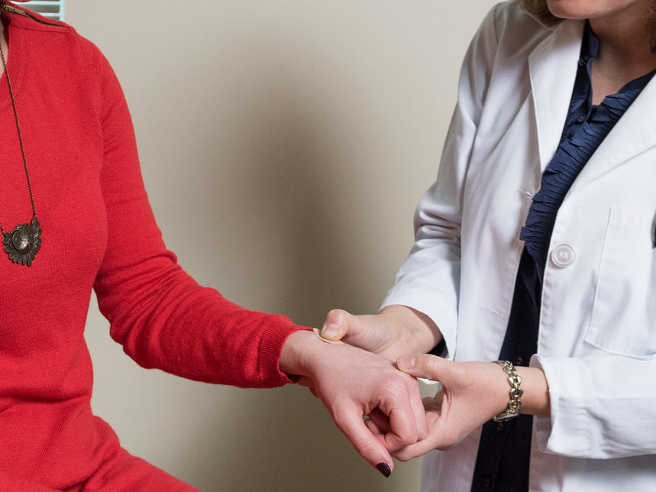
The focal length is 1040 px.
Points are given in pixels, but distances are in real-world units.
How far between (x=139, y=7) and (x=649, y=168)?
0.95 m

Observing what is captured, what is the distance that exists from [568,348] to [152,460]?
980 mm

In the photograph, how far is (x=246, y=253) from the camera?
1.87 metres

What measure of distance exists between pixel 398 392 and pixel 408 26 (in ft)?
2.71

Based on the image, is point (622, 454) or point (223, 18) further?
point (223, 18)

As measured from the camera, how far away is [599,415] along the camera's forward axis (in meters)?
1.12

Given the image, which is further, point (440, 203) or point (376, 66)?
point (376, 66)

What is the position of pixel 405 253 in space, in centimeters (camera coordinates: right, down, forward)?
(13, 1, 187)

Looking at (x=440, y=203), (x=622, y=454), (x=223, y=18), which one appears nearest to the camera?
(x=622, y=454)

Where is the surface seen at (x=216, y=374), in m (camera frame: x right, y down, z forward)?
(-0.13, 0.15, 1.24)

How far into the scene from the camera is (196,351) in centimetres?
124

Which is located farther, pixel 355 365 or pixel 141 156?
pixel 141 156

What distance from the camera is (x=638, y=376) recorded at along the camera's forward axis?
3.68ft

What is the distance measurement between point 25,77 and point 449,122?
2.86ft

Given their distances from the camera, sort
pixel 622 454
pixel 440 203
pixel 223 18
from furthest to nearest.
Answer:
pixel 223 18 → pixel 440 203 → pixel 622 454

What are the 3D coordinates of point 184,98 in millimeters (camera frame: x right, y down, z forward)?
(-254, -262, 1808)

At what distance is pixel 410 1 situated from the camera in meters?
1.77

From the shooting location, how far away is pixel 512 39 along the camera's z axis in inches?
55.0

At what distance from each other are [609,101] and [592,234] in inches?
7.1

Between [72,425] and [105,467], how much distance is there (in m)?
0.08

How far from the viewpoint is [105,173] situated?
125cm

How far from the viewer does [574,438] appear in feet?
3.70

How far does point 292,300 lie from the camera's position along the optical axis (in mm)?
1884
